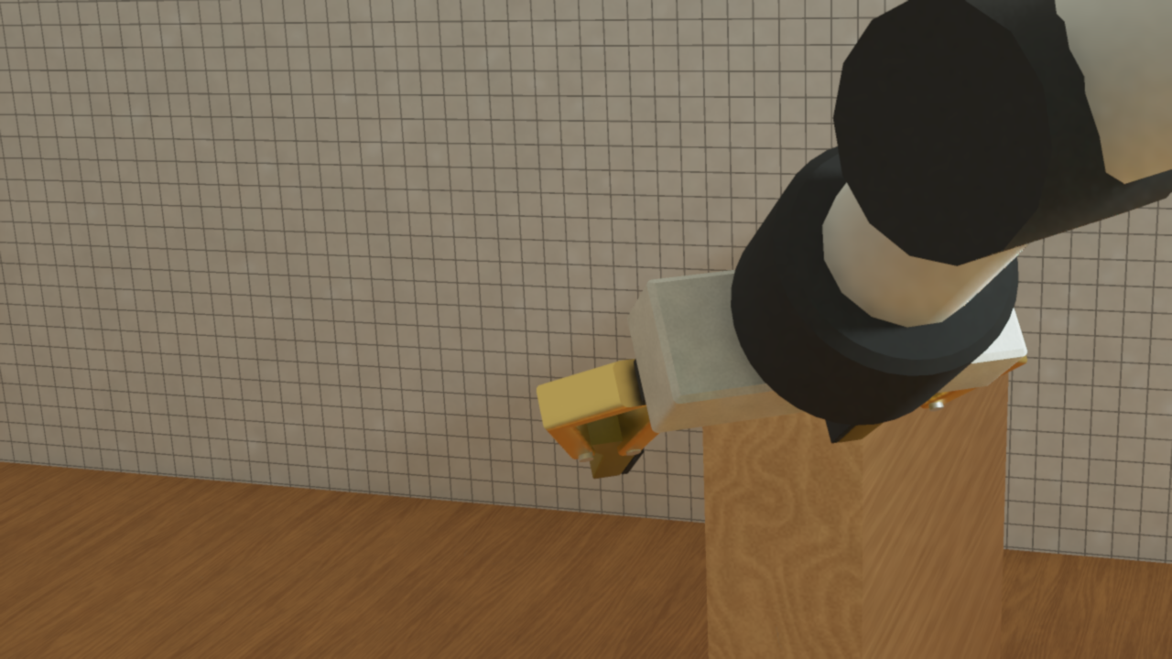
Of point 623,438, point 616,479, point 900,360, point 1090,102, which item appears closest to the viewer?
point 1090,102

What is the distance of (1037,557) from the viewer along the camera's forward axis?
236.5 centimetres

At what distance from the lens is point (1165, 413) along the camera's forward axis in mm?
2270

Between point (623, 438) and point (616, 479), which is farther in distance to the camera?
point (616, 479)

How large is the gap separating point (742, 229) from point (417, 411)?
61.6cm

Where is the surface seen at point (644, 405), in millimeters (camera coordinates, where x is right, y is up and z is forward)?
(16, -21, 466)

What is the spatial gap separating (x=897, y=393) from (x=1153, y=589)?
199.5 centimetres

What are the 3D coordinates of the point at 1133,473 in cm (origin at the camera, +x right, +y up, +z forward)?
(75.8, -20.0, 230.8)

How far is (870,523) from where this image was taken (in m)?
1.25

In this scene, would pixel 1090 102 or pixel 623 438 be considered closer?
pixel 1090 102

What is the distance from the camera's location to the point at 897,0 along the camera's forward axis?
222.0 cm

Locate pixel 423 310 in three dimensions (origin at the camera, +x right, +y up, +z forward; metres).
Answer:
(-0.252, 0.029, 2.578)

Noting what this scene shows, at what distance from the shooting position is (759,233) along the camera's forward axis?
0.42 meters

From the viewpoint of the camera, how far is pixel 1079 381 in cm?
229.3

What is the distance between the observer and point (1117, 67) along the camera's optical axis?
310 mm

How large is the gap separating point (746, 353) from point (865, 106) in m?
0.11

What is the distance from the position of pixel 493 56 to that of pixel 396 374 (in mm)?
538

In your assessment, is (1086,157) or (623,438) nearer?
(1086,157)

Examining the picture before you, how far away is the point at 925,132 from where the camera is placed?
1.081 ft

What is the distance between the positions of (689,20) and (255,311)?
863mm

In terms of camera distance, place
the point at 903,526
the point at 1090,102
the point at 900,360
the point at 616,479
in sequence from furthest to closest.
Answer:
the point at 616,479
the point at 903,526
the point at 900,360
the point at 1090,102

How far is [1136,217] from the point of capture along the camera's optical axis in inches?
86.85

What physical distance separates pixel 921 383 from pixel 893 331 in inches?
0.64
